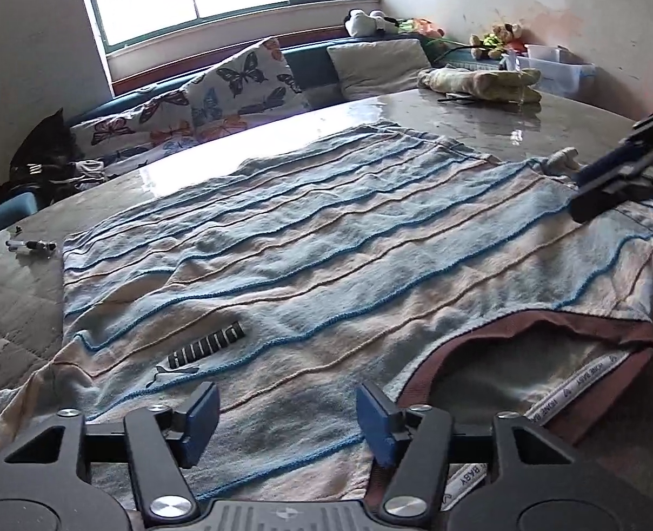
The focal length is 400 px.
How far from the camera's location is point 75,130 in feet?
5.127

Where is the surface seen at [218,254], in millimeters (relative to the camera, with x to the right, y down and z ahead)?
(-82, -9, 300)

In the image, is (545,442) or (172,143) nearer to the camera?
(545,442)

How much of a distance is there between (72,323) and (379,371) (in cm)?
20.5

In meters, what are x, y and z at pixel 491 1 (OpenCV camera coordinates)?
(0.985, -1.529, 1.808)

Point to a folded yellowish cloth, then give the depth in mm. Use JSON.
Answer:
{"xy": [481, 82], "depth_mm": 561}

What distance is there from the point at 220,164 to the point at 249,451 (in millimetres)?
405

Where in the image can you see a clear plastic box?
(557, 68)

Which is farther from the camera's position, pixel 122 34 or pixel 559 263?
pixel 122 34

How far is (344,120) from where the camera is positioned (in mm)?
572

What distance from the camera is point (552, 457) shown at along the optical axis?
2.91 inches

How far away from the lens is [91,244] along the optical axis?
0.342 meters

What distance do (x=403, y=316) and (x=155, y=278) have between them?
180 millimetres

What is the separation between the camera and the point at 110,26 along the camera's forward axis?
2.079 metres

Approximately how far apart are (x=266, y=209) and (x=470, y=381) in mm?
244

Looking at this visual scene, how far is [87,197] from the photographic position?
0.500 meters

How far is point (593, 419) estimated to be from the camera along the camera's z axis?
134mm

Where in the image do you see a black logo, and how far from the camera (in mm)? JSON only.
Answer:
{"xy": [205, 341], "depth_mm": 210}

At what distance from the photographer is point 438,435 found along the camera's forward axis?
86mm

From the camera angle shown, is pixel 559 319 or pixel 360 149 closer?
pixel 559 319
